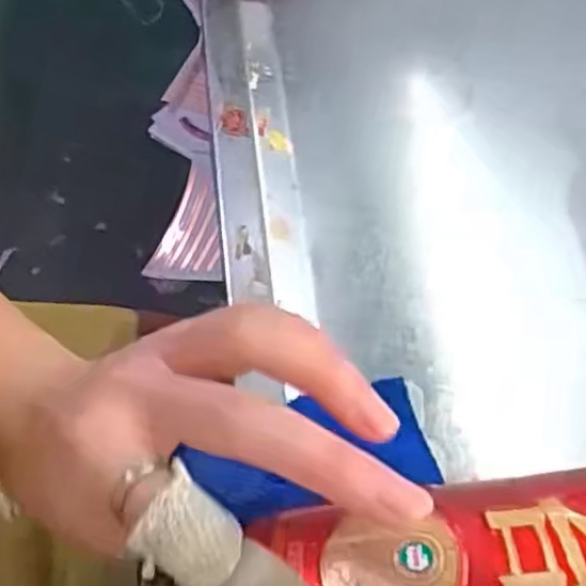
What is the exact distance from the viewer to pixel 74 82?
1646 mm

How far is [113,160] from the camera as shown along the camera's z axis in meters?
1.659

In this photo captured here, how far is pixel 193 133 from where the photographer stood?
0.752 m

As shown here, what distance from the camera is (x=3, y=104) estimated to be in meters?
1.806

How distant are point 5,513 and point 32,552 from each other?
0.095 feet

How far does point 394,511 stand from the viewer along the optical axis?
195 mm

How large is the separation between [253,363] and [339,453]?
0.042 m

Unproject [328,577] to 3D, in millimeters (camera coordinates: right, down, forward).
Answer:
(9, 81, 223)

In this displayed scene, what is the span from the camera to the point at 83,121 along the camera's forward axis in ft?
5.454

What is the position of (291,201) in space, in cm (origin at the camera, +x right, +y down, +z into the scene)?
(-0.2, -5.1, 40.4)

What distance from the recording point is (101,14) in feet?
4.979

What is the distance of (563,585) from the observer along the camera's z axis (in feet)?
0.680

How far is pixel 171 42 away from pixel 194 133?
77.2 centimetres

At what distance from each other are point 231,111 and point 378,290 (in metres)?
0.138

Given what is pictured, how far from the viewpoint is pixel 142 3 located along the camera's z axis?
4.673ft

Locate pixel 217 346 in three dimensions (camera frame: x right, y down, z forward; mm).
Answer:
(-25, 16, 233)
